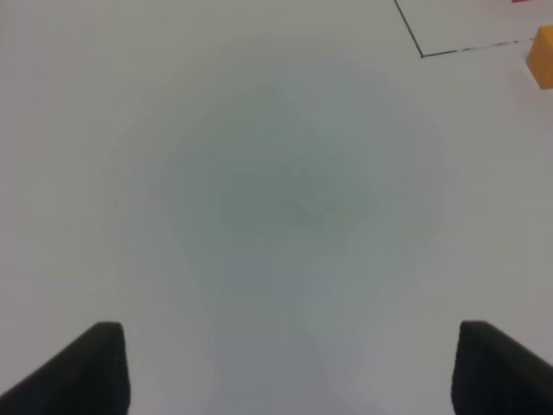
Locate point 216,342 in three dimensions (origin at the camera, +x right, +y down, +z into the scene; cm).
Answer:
(-4.1, 9.6, 36.5)

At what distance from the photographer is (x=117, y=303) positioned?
0.387 meters

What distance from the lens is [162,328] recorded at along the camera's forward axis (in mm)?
374

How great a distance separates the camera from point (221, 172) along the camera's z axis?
0.451 metres

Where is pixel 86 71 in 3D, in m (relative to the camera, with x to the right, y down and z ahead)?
(-0.191, -0.135, 0.537)

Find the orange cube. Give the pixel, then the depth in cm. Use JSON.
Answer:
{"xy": [543, 57], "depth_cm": 48.3}

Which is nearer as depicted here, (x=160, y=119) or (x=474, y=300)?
(x=474, y=300)

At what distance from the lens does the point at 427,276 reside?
0.385 m

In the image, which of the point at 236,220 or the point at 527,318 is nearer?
the point at 527,318

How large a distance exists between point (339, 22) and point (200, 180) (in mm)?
241

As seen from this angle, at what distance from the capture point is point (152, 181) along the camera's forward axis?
1.479 feet

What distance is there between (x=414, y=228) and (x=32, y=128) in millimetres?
358

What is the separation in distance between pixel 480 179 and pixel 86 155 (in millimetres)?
339

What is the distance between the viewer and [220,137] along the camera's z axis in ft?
1.557

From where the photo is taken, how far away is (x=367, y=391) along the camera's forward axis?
0.340 metres

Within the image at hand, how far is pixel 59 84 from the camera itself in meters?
0.529

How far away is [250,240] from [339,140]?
0.412 ft

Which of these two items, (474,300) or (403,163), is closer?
(474,300)
